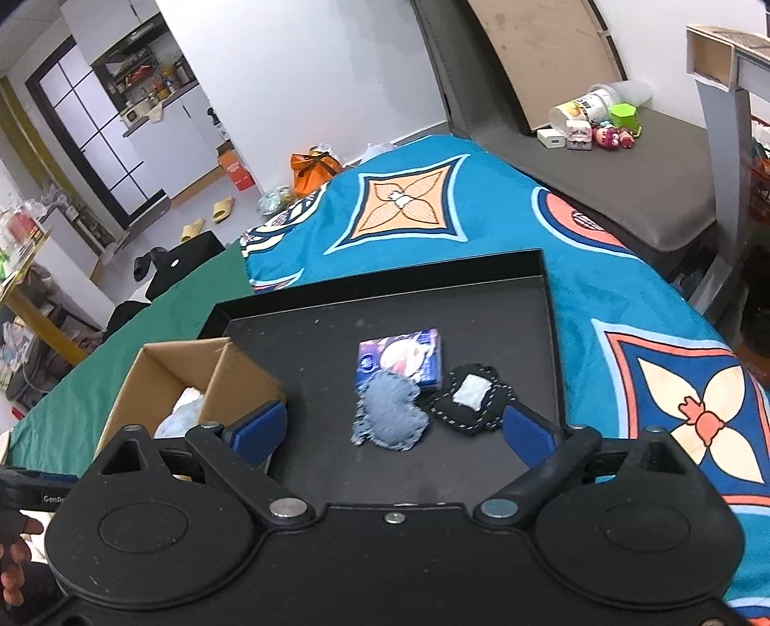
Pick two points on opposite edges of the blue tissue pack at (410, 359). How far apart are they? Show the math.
Physical size ≈ 7.2 cm
Edge pixels: (357, 359), (440, 359)
Size in pixels = 440 - 357 = 83 px
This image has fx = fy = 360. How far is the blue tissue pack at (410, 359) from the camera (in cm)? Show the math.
Distance from the camera = focal length × physical size / size in pixels = 360 × 7.2 / 83 = 31.2 cm
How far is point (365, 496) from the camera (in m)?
0.251
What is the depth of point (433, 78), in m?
1.345
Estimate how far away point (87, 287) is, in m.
1.373
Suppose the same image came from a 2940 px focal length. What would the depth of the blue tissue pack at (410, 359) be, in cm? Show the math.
Distance from the camera = focal length × physical size / size in pixels = 2940 × 7.2 / 83 = 255.0 cm
